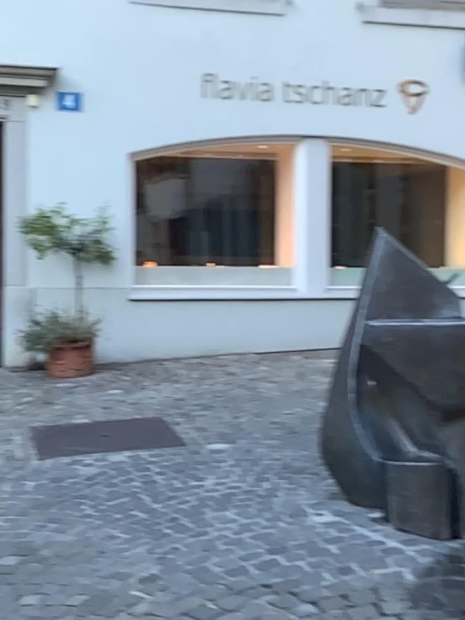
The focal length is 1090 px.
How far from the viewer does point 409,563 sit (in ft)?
12.8

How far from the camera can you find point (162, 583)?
154 inches

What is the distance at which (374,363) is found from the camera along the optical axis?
4.45 metres

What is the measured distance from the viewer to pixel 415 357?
13.9ft
